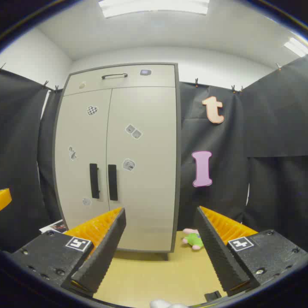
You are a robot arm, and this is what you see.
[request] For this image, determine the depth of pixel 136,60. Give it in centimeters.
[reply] around 116.1 cm
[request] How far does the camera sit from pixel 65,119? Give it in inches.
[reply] around 19.2 in
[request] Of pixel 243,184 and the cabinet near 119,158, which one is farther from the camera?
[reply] pixel 243,184
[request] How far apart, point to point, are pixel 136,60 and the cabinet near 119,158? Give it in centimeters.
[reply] around 136.3 cm
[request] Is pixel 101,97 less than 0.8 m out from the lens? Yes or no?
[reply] yes
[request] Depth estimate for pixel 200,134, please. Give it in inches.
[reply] around 41.9 in
